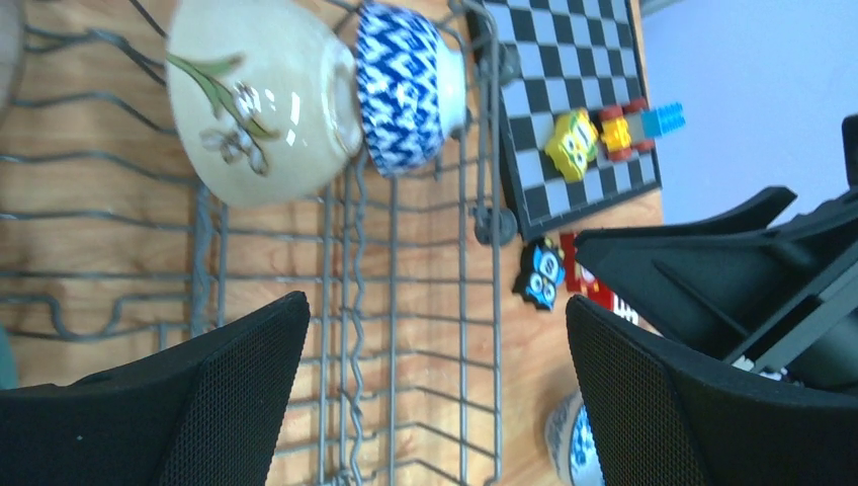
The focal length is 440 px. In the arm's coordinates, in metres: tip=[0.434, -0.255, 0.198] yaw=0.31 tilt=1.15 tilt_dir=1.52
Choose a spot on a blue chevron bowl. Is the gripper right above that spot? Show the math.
Blue chevron bowl: at (401, 43)
Spot straight below the gripper: (267, 304)
Error right in the picture ≈ 0.033 m
Error up in the picture ≈ 0.151 m
Picture right, in the arm's axes = (cos(yaw), sin(yaw)) = (cos(0.31), sin(0.31)) = (0.952, 0.305)
Picture up, in the arm's axes = (-sin(yaw), cos(yaw)) = (-0.305, 0.952)
Move = error right * picture right + error up * picture up = 0.033 * (0.952, 0.305) + 0.151 * (-0.305, 0.952) = (-0.015, 0.154) m
Target = tip + move = (0.434, -0.255) + (-0.015, 0.154) = (0.419, -0.101) m
Distance to move = sqrt((-0.015)^2 + 0.154^2) = 0.155 m
Lined up (within 0.02 m)? 0.155 >= 0.02, so no
